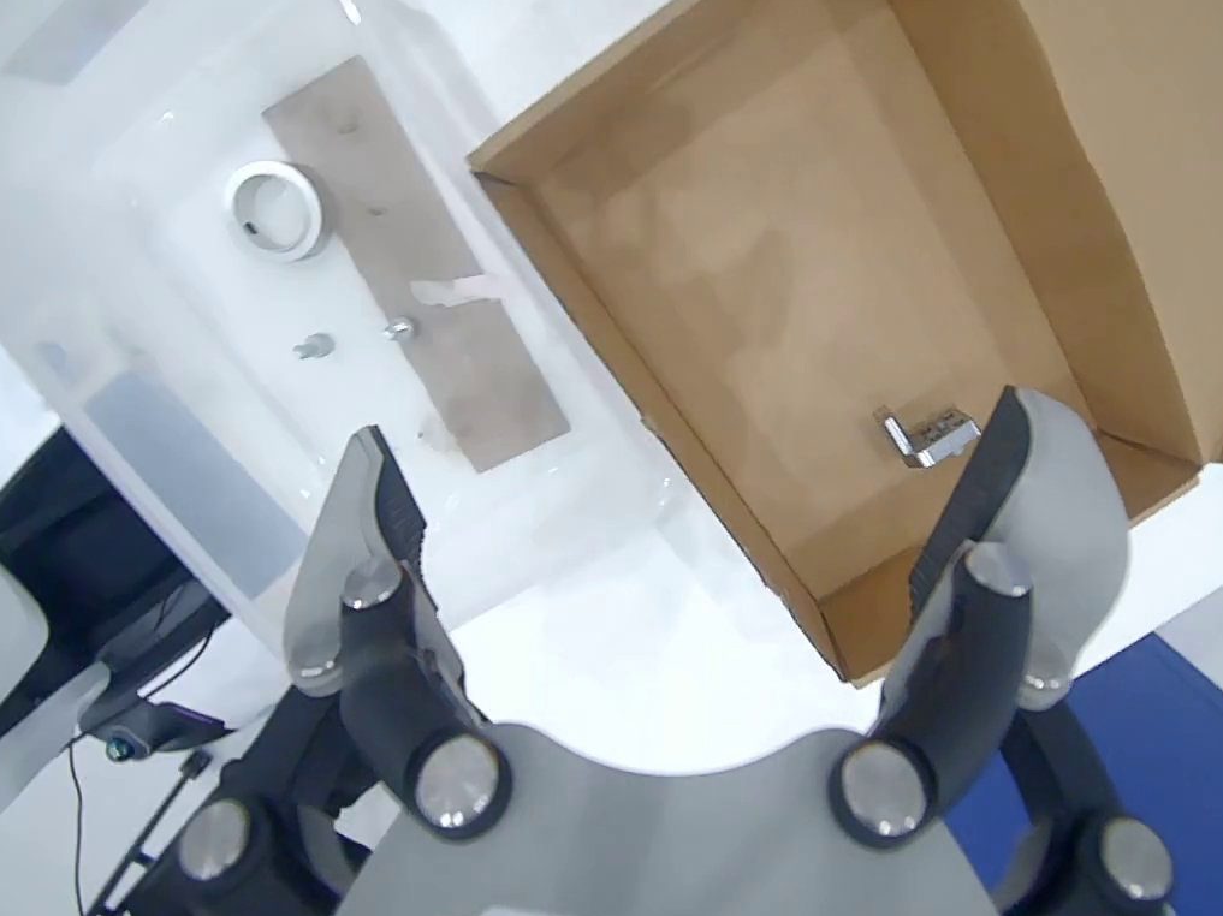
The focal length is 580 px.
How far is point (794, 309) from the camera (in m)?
0.311
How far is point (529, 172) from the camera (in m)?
0.269
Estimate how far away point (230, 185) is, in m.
0.270
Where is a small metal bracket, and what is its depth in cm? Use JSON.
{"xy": [925, 436], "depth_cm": 32.1}
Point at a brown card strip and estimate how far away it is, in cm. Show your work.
Position in the image: (476, 376)
Endpoints: (312, 83), (525, 451)
Apparent span = sqrt((525 - 312)^2 + (451 - 83)^2) = 425 px
True span: about 21.8 cm
Depth = focal length * true span / apparent span = 580 * 21.8 / 425 = 29.8 cm
